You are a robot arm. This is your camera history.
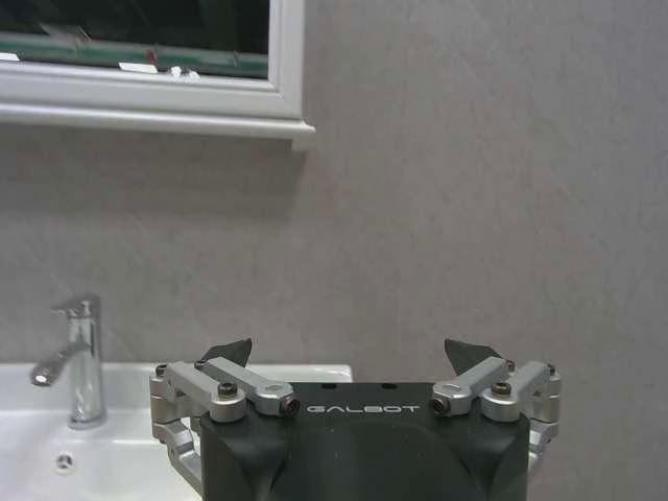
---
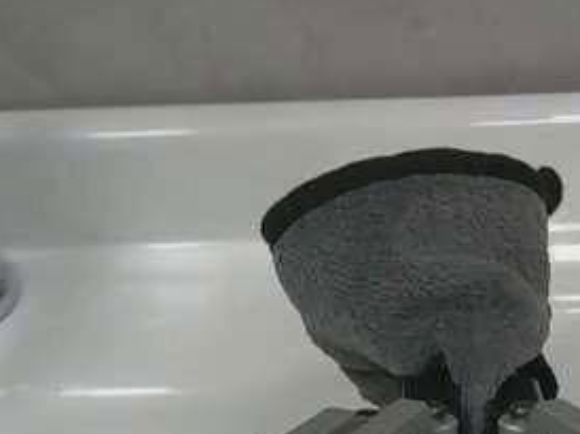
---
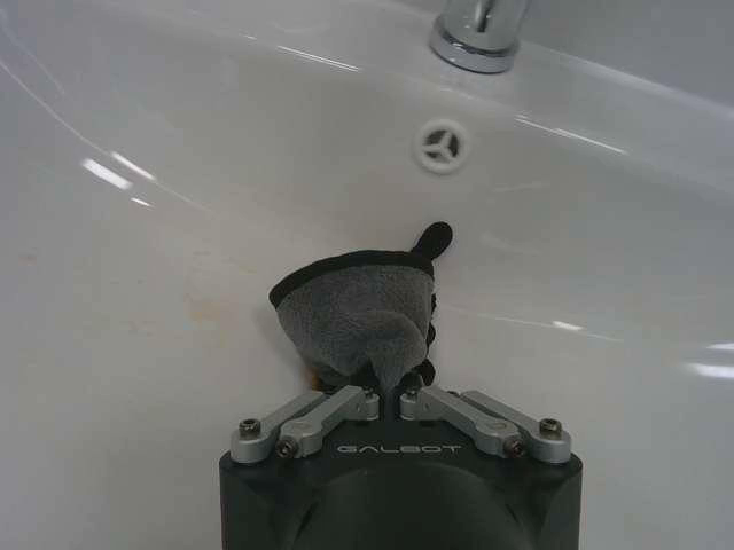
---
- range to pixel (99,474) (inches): 7.6
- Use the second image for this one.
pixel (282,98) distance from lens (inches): 16.7
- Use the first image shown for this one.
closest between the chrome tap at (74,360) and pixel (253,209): chrome tap at (74,360)
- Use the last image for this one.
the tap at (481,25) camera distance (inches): 9.0
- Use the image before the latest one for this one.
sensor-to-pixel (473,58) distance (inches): 15.9
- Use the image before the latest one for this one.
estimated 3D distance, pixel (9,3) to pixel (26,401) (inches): 7.1
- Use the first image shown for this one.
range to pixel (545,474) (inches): 30.6
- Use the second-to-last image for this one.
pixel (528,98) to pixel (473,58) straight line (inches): 1.4
